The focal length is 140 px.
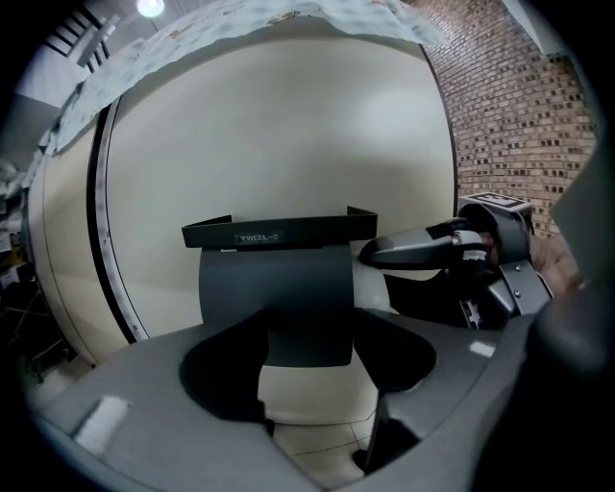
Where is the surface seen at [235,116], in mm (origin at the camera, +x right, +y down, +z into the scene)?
(-113, -199, 169)

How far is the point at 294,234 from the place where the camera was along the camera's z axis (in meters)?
0.104

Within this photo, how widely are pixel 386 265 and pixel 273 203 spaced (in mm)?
164

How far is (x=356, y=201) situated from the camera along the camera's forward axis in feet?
0.650

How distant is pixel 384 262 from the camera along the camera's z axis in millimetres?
116

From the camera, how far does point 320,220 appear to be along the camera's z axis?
10.1 centimetres

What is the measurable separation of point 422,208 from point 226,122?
34.4cm

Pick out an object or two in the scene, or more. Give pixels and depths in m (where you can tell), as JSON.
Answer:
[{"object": "white toilet paper roll", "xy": [311, 388]}, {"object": "brick wall", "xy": [508, 126]}, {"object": "cover", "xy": [307, 360], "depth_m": 0.092}]

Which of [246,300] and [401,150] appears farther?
[401,150]

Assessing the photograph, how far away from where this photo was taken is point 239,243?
4.38 inches

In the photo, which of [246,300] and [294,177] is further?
[294,177]

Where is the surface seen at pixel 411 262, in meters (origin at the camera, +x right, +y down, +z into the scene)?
(0.083, 0.015, 0.102)

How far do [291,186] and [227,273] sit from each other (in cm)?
14.3

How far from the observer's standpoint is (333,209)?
0.200 m

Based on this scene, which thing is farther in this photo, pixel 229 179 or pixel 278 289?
pixel 229 179

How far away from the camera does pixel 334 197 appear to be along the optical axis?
0.197m

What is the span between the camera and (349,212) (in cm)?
18.7

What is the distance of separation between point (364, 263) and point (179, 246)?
1.005 ft
